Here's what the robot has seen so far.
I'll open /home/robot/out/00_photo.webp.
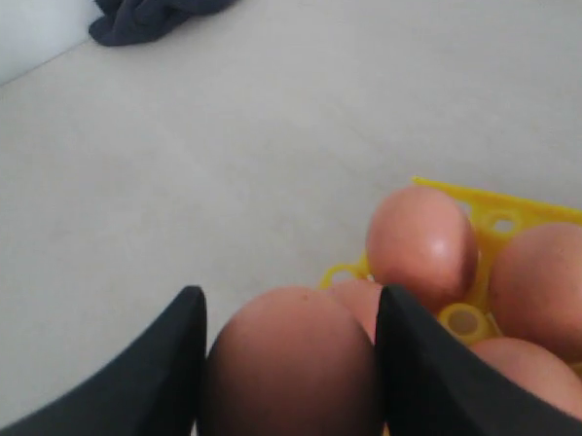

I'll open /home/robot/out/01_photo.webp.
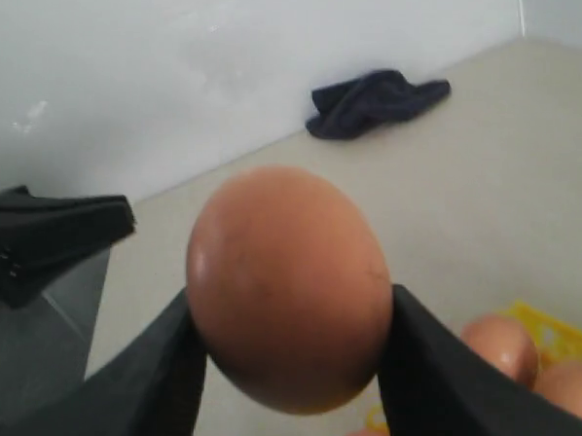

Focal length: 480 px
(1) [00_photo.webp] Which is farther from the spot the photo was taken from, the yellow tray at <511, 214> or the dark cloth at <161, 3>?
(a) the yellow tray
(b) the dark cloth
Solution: (b) the dark cloth
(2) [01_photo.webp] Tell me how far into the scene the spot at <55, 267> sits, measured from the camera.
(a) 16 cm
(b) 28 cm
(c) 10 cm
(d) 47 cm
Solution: (b) 28 cm
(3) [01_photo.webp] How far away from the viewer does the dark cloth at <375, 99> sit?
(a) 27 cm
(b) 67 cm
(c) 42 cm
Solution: (b) 67 cm
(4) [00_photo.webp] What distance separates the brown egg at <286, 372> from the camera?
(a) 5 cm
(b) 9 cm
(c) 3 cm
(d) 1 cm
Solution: (b) 9 cm
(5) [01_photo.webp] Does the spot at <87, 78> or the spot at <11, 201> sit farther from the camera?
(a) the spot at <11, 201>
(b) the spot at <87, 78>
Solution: (b) the spot at <87, 78>
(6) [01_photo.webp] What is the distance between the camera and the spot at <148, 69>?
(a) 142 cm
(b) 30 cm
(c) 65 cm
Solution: (c) 65 cm
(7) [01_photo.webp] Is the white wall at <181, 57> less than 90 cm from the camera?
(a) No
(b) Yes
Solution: (b) Yes
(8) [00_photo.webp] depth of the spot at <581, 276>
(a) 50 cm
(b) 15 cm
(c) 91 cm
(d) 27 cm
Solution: (b) 15 cm
